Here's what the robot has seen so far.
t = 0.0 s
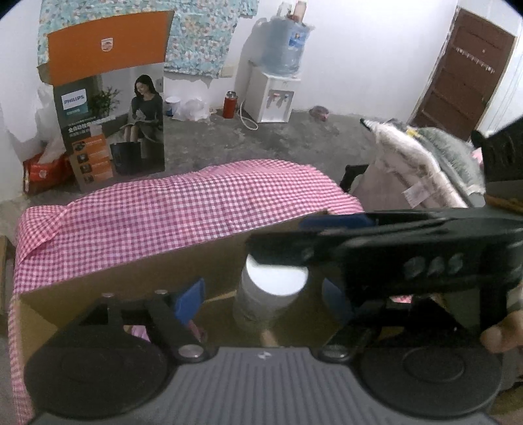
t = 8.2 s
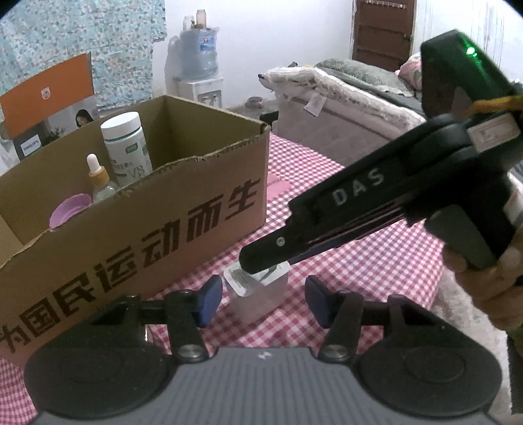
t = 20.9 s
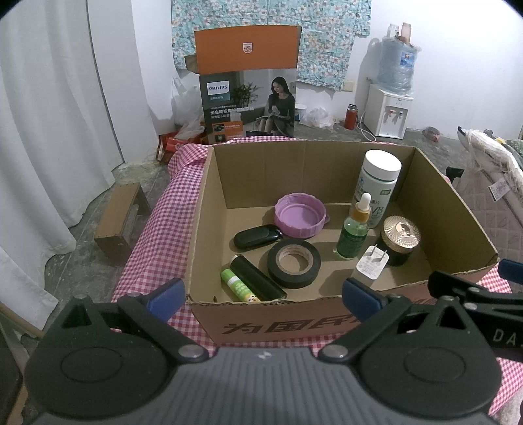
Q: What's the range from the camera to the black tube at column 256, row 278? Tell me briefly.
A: Roughly 0.28 meters.
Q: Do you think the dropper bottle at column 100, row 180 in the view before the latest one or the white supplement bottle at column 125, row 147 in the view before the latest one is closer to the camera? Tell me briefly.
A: The dropper bottle, I think.
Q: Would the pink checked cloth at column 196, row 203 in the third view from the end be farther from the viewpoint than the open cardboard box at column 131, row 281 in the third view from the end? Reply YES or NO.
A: YES
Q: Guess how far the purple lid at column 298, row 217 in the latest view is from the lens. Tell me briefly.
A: Around 0.36 meters.
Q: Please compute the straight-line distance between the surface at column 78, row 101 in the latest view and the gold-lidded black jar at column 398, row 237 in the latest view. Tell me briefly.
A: Close to 1.42 meters.
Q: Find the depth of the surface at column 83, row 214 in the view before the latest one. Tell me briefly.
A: Approximately 0.11 meters.
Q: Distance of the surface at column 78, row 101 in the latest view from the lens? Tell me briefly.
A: The surface at column 78, row 101 in the latest view sits about 0.86 meters away.
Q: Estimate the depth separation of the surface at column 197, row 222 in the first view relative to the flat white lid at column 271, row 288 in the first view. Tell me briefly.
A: About 0.16 meters.
